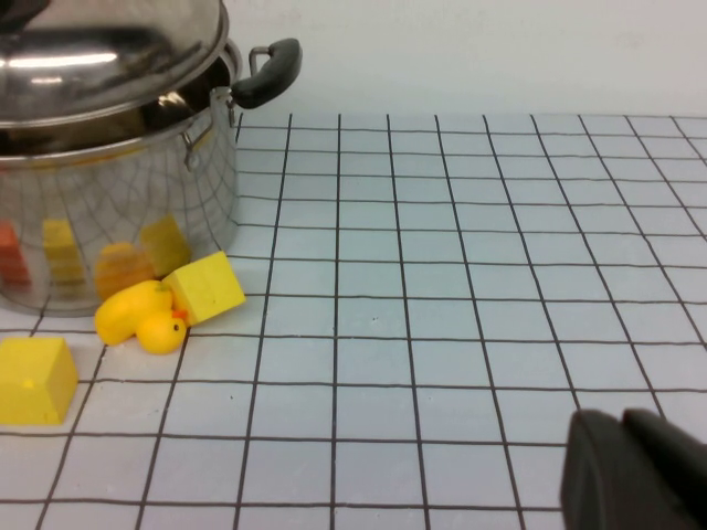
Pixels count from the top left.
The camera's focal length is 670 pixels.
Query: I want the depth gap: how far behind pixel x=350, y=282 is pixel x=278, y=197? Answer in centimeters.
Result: about 8.5 cm
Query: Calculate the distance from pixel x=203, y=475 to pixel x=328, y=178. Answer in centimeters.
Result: about 33.4 cm
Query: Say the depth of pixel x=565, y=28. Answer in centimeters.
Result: about 72.1 cm
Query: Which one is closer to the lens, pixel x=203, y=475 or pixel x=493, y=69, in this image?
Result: pixel x=203, y=475
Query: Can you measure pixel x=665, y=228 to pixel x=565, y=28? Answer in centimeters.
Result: about 25.4 cm
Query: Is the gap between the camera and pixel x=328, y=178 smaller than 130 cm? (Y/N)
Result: Y
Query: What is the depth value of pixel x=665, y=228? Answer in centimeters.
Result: about 61.1 cm
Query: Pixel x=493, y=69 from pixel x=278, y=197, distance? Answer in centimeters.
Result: about 30.6 cm
